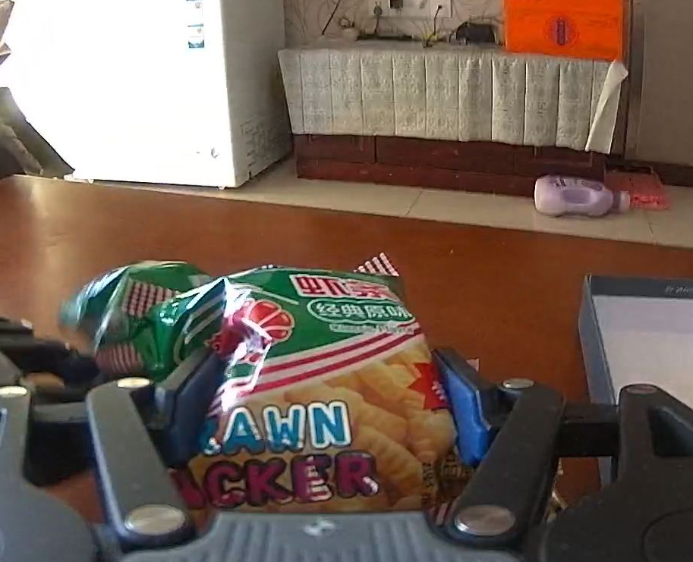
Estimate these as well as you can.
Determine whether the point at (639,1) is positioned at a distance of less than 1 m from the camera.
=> no
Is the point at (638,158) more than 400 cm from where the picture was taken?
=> no
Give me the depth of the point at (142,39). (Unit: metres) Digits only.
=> 1.918
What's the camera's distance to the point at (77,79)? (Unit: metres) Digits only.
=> 2.114
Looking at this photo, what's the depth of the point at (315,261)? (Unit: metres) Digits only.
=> 0.511
